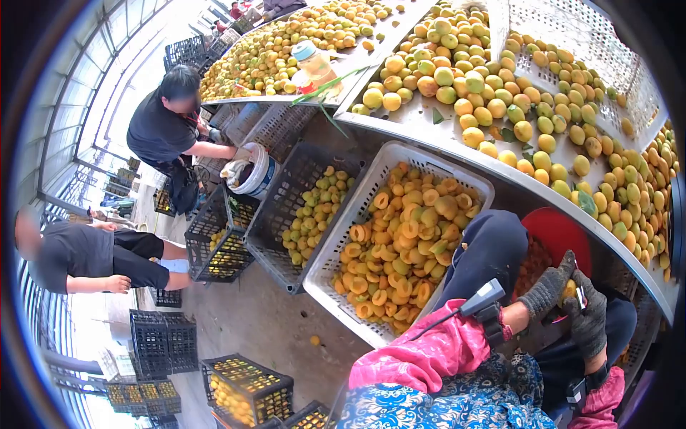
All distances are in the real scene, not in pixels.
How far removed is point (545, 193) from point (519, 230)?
0.131 m

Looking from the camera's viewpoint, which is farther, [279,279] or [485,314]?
[279,279]

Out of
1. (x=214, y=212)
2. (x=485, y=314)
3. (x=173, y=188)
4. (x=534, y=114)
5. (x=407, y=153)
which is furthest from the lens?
(x=214, y=212)

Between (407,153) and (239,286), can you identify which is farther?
(239,286)

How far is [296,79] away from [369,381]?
73.6 cm

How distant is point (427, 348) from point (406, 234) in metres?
0.334

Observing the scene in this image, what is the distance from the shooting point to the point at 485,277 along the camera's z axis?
0.276 metres

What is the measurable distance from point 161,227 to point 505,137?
3.714 m

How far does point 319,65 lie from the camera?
49.6 cm

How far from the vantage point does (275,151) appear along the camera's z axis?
3.876ft

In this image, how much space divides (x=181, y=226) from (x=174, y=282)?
1.235 meters

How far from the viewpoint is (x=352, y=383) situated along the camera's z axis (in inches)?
9.74

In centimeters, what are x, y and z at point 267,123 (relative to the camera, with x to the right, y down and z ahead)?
(-45.2, -56.4, 102.6)

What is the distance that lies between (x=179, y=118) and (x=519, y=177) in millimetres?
1328

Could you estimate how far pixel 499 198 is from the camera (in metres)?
0.738

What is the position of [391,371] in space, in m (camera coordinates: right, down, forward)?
(0.050, 0.176, 0.228)

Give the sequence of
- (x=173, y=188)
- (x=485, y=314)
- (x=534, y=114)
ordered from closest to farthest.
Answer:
(x=485, y=314)
(x=534, y=114)
(x=173, y=188)

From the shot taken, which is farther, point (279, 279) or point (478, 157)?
point (279, 279)

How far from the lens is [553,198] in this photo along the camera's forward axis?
0.886 ft

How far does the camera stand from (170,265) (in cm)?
135.6

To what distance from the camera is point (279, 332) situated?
95.5 cm

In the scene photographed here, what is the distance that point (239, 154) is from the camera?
3.120ft

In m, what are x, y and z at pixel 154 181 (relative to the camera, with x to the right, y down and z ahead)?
(-2.114, -0.506, 1.607)
